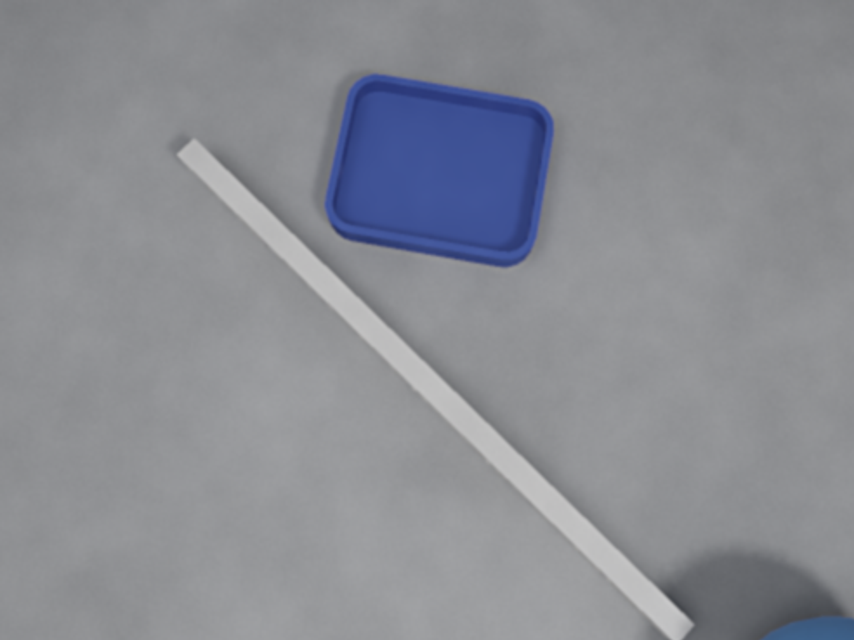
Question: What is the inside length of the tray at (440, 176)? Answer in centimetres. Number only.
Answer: 6.8

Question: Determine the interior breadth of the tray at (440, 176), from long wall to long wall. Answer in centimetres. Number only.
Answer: 5.4

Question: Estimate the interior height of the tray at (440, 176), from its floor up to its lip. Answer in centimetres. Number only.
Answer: 0.8

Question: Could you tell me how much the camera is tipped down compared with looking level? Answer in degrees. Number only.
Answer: 79

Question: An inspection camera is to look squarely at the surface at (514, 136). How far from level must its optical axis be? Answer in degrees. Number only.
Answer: 90

